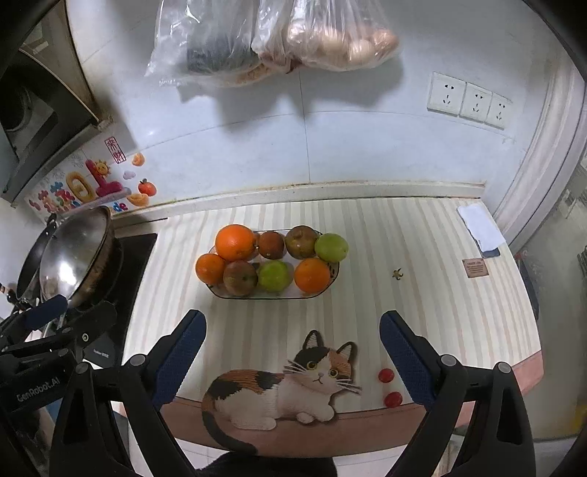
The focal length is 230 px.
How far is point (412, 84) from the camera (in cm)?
30.6
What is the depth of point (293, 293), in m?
0.423
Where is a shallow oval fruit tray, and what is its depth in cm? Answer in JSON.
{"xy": [292, 292], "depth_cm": 42.5}
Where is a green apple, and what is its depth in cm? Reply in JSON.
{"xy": [331, 247], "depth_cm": 39.3}
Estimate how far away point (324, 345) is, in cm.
36.6
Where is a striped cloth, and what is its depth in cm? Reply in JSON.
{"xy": [477, 320], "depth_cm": 33.0}
